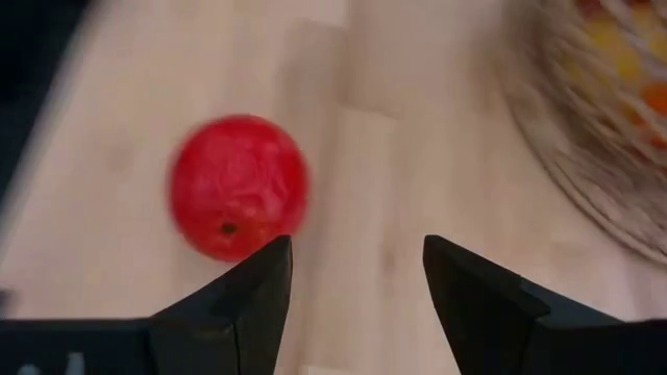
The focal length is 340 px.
What's the move from fingertips to the red apple at pixel (238, 188), per gripper axis, in meters? Number only. Positive means right and down and forward.
-0.055, 0.000, 0.053

